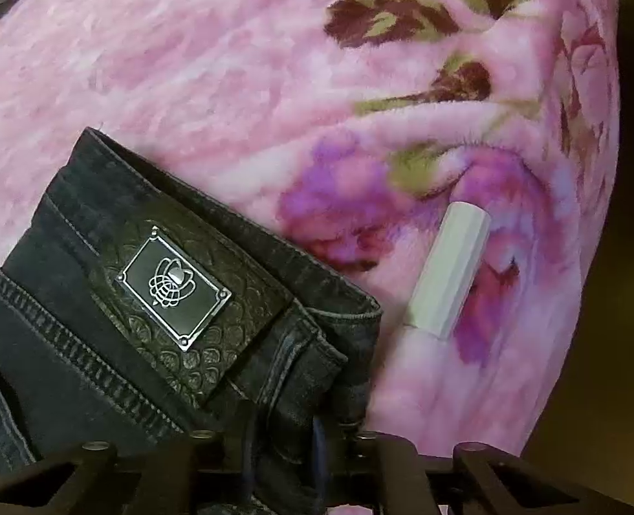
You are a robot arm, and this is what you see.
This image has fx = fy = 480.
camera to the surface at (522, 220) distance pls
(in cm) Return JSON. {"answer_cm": 17.1}
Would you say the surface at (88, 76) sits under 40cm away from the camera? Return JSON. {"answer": true}
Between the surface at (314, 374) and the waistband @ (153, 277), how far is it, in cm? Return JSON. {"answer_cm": 8.0}
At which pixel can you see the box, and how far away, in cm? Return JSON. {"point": null, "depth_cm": null}
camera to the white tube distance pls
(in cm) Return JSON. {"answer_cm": 15.4}
